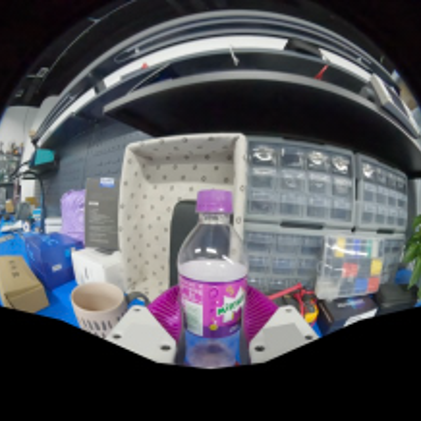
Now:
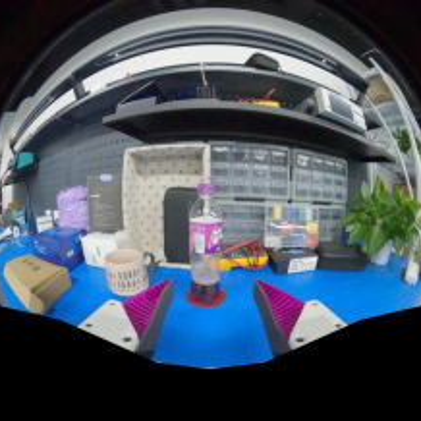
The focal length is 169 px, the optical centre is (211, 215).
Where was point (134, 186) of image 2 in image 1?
[138, 195]
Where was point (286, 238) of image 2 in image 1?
[346, 284]
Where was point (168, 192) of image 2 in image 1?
[178, 207]
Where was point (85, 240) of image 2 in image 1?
[75, 256]
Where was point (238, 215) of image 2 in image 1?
[284, 248]
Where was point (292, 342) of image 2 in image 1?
on the gripper
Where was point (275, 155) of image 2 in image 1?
[337, 161]
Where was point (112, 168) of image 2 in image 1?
hidden
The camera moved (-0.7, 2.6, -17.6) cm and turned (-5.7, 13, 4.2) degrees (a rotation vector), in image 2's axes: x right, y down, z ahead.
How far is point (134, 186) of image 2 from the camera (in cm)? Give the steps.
Same point in image 1: (138, 195)
Lens distortion: too large to triangulate
Depth by eye ≈ 48.7 cm
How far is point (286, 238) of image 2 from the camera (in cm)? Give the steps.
Same point in image 1: (346, 284)
Lens distortion: too large to triangulate
Depth by eye ≈ 48.1 cm
